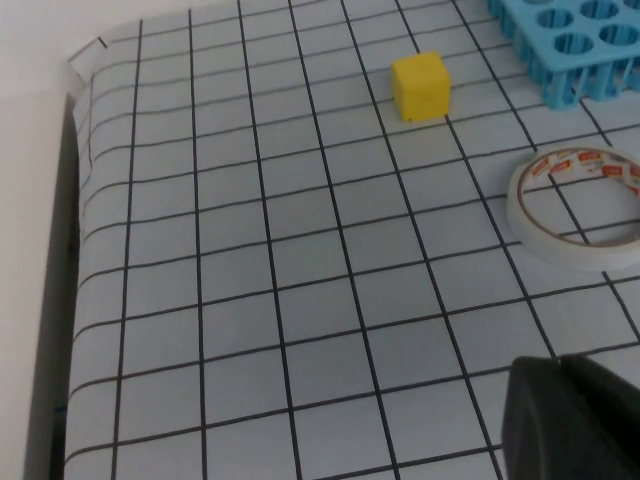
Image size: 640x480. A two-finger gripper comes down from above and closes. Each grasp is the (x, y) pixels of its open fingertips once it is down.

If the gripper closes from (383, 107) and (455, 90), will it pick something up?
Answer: Yes

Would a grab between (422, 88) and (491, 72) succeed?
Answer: No

